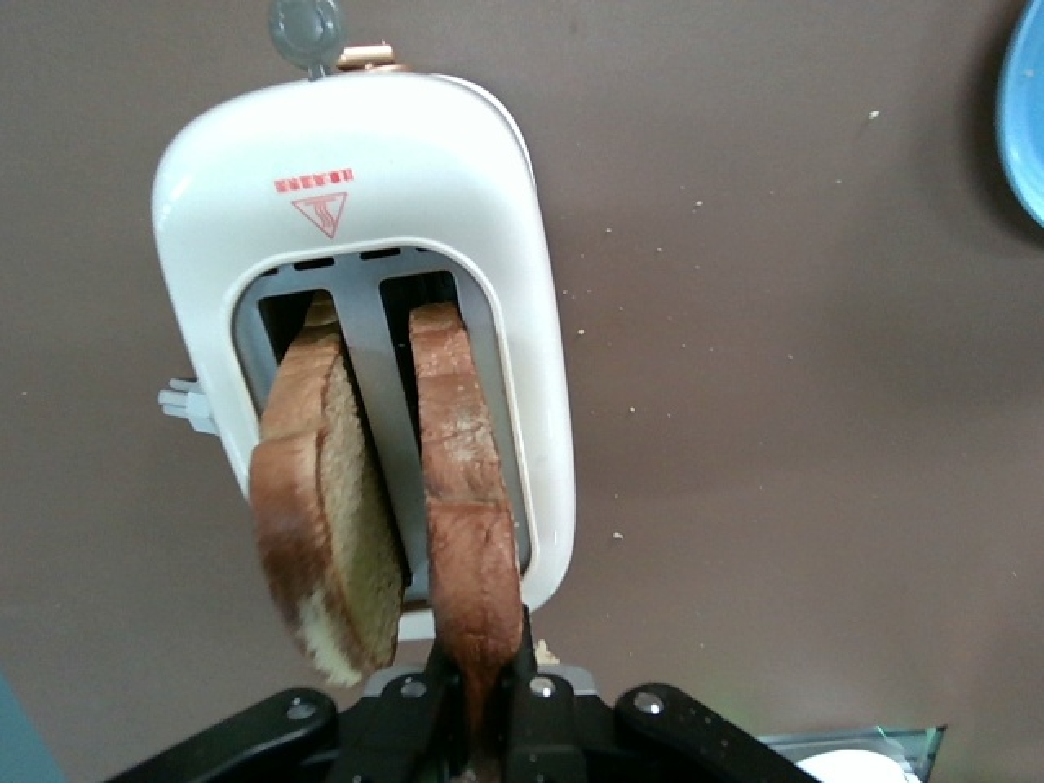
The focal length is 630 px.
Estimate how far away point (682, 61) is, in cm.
32.8
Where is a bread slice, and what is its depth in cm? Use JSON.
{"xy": [477, 594], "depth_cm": 12.6}
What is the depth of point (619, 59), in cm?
32.6
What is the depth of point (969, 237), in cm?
37.5
